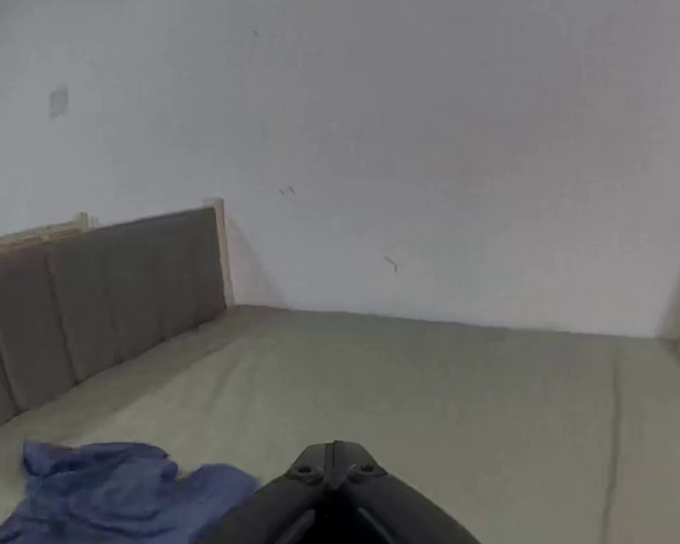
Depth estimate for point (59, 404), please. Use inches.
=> It's 26.8 inches away.
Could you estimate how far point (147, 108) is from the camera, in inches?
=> 52.3 inches, roughly.
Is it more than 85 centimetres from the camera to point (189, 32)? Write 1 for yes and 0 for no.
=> 1
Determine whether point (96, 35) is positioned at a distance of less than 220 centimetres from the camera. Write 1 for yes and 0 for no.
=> 1
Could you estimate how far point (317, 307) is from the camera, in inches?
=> Looks like 49.3 inches.
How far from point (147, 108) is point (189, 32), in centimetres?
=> Close to 34.2 centimetres.
